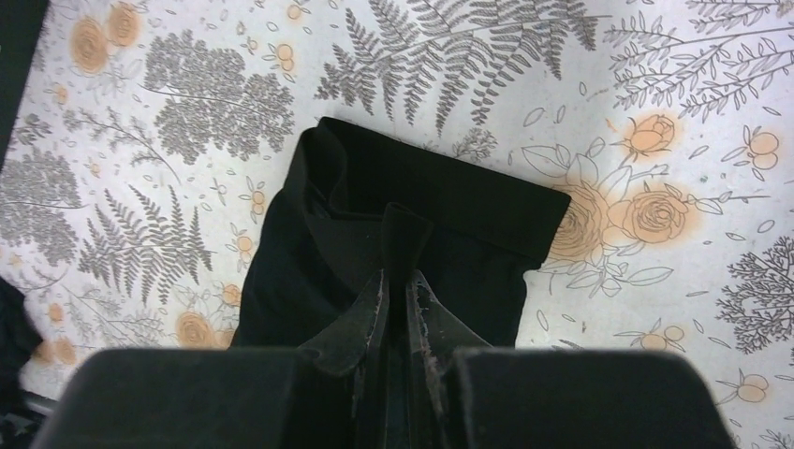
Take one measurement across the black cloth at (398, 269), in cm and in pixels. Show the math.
Real size ≈ 17.0 cm
Endpoints: (263, 225), (520, 310)
Size in the image = √((520 - 263)² + (310 - 225)²) = 271 px
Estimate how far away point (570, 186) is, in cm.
21.0
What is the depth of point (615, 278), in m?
0.210
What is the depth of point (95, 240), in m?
0.345
